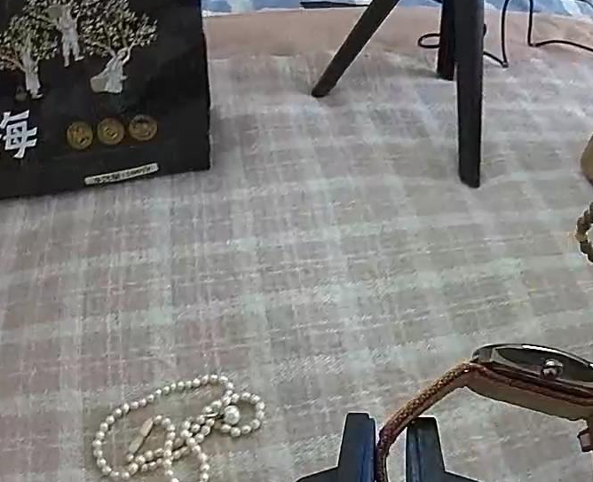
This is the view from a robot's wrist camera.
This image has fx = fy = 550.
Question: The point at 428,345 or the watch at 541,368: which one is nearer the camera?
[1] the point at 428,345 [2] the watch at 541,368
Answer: 2

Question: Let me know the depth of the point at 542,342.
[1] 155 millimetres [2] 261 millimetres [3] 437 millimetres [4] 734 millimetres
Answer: 2

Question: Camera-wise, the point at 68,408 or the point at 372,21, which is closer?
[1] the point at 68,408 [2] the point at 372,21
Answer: 1

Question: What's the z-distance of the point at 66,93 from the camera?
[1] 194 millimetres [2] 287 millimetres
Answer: 2

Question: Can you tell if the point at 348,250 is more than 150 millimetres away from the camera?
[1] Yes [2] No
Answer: 1

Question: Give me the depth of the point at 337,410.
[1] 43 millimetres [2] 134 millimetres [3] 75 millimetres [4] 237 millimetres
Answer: 4

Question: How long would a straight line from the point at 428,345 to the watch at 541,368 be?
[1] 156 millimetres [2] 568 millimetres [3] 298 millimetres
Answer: 1

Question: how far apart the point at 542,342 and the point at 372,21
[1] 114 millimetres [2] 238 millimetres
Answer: 2

